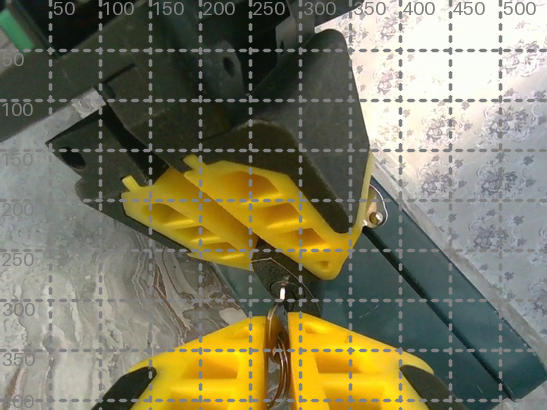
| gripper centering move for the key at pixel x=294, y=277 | right by 0.5 cm, up by 1.2 cm |
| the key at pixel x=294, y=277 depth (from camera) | 9.6 cm |
